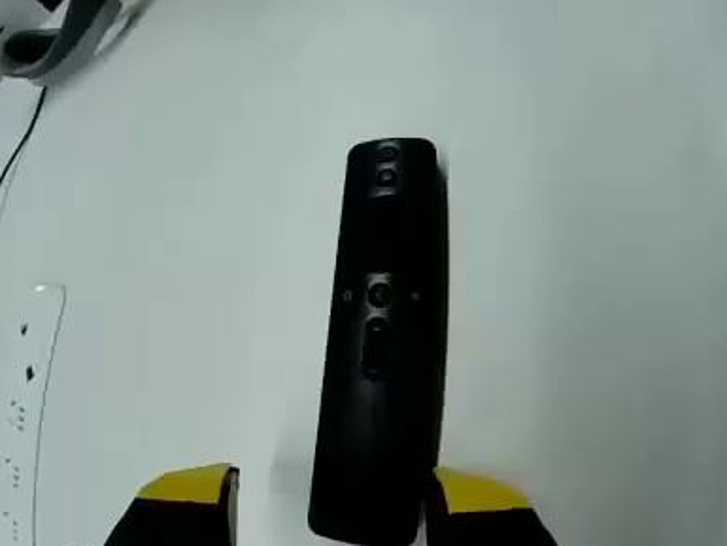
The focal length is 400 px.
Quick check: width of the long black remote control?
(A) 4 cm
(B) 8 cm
(A)
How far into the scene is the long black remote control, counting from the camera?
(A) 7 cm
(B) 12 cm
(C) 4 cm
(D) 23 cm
(B)
